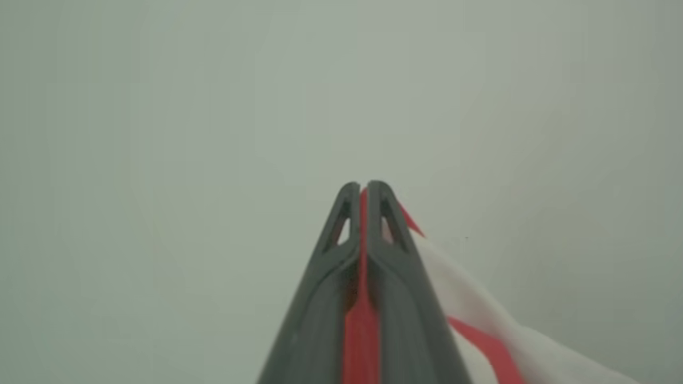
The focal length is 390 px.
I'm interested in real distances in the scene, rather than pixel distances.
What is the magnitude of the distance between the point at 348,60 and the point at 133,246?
0.284 meters

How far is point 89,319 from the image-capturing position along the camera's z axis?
1.309ft

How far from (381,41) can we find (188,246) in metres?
0.283

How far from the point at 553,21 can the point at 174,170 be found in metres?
0.419

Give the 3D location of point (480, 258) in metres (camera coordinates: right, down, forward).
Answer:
(0.152, 0.072, 0.412)

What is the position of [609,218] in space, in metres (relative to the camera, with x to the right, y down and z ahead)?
(0.303, 0.029, 0.414)

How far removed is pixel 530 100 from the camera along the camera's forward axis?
1.291ft

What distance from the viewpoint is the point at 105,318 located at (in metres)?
0.400

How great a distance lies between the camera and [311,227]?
39.6 cm

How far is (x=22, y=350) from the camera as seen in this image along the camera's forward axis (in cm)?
40.0

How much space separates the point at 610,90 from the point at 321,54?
1.026 feet

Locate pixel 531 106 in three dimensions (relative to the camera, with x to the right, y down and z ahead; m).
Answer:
(0.202, -0.091, 0.394)

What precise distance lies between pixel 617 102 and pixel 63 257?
600 millimetres

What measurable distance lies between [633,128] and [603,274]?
169mm

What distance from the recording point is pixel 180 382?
416 millimetres

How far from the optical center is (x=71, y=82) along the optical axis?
1.222 feet

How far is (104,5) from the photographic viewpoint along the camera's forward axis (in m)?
0.374

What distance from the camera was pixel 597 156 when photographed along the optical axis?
1.318 ft
